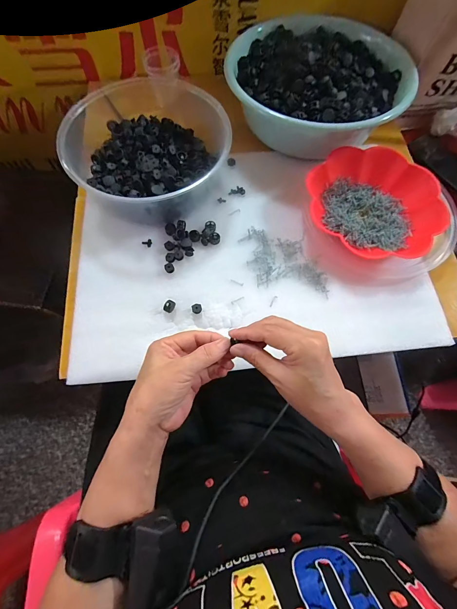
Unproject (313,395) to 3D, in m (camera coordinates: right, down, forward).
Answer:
(0.080, 0.086, 0.268)

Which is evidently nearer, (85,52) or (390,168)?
(390,168)

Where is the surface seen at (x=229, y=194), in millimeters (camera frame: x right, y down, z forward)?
(2, -189, 487)

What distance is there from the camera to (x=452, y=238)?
43.8 cm

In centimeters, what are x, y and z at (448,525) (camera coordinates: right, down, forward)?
(21.7, 21.8, 28.0)

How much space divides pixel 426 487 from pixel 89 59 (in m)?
0.88

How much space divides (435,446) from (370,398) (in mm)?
316

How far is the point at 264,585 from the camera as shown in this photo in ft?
0.68

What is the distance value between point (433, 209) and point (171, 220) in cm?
40.3

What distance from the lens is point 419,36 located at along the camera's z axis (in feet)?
1.61

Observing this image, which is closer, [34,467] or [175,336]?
[175,336]

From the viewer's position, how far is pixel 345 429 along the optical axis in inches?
10.90

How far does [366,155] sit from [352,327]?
286mm

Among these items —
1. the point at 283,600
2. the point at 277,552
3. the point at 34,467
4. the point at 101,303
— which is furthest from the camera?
the point at 34,467

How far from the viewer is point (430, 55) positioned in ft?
1.60

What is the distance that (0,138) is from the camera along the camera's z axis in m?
0.72

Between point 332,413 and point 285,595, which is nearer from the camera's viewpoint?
point 285,595

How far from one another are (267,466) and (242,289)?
0.776 ft

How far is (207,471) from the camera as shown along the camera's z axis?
1.273ft

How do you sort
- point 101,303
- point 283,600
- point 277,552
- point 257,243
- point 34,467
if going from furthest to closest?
point 34,467 > point 257,243 > point 101,303 > point 277,552 > point 283,600

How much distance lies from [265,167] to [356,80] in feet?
0.62

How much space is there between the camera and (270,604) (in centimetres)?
19.5

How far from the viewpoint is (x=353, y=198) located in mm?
464
